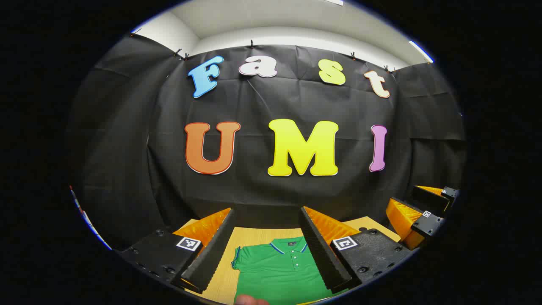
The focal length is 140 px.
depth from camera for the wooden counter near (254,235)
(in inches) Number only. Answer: 21.1
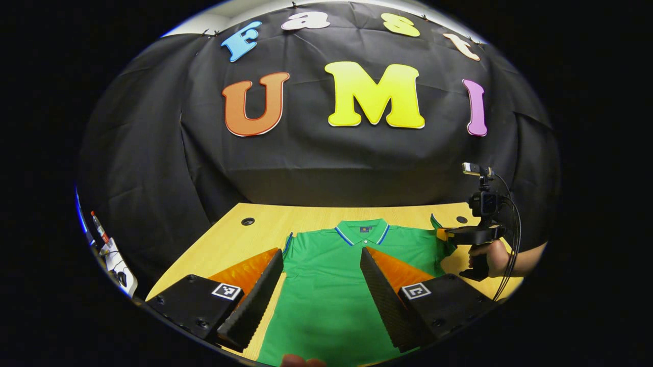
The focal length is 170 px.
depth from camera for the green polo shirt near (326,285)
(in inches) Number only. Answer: 11.3
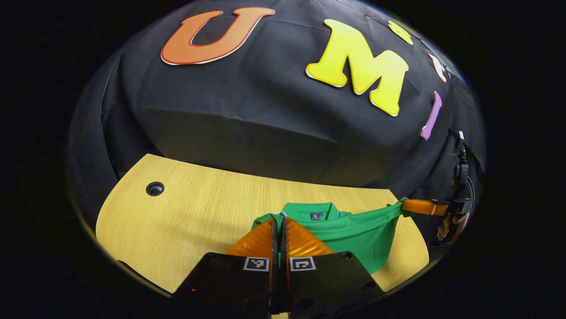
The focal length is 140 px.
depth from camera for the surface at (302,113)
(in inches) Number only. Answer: 12.4
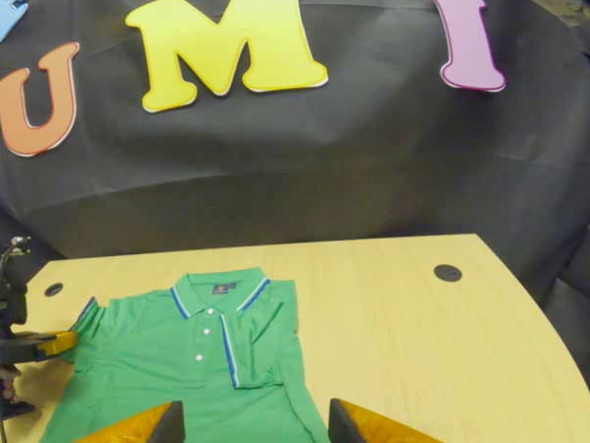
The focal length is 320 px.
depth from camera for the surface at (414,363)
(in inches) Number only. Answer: 13.7
